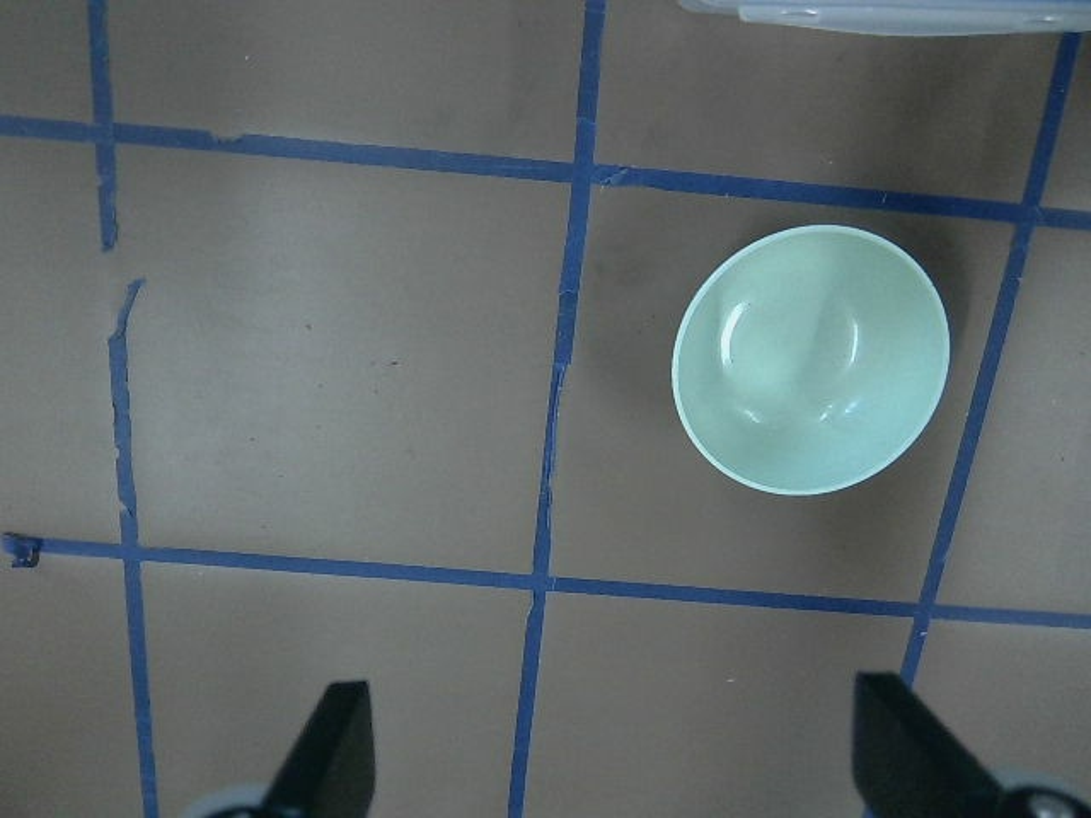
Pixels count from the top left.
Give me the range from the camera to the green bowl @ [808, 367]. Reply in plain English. The green bowl @ [808, 367] appears at a camera distance of 0.440 m.
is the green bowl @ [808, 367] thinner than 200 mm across Yes.
